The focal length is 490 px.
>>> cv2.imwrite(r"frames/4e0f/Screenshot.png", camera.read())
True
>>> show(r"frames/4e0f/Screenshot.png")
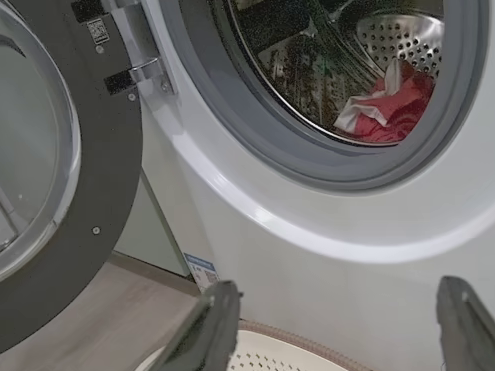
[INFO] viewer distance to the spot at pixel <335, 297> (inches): 23.2
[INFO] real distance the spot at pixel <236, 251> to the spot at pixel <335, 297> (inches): 6.2
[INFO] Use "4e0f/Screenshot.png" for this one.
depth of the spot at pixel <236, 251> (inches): 26.7
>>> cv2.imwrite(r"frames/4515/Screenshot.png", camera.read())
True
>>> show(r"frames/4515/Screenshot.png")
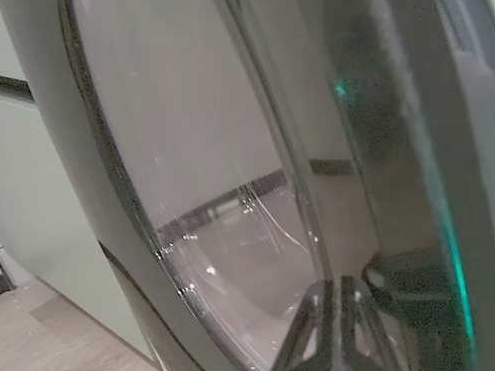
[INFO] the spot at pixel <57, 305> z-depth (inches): 43.2
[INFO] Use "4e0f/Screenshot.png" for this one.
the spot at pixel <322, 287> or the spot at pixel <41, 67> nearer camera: spot at pixel <41, 67>
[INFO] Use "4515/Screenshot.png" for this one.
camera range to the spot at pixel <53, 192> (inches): 26.2
